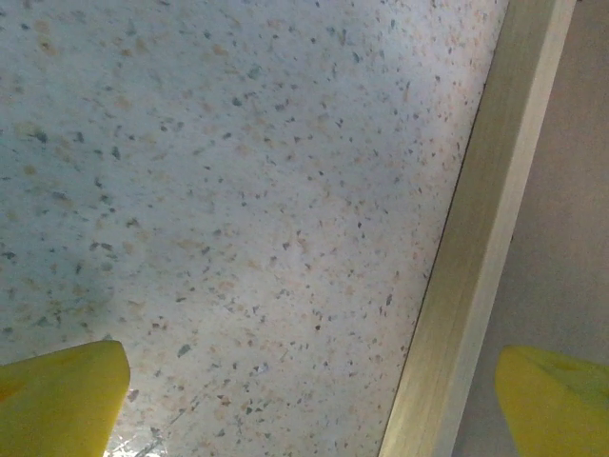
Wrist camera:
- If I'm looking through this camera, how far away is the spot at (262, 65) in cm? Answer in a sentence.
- I'd say 12.1 cm.
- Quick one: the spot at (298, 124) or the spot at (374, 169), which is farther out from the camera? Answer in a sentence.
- It's the spot at (374, 169).
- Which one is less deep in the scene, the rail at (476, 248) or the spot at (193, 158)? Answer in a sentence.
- I'd say the spot at (193, 158).
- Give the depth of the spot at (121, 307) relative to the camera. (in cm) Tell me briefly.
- Looks like 10.6 cm.
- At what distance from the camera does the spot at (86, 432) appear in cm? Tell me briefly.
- Roughly 7.8 cm.
